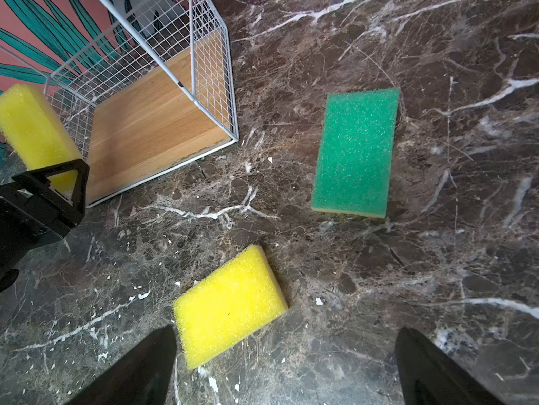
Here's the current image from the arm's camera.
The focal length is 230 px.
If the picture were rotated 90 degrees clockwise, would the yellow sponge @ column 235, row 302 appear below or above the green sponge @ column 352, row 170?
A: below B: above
B
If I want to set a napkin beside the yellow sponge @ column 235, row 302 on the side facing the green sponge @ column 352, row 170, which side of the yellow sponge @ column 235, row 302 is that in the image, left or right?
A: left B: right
B
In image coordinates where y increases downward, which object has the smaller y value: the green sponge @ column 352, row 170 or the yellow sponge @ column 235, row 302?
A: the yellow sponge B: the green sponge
B
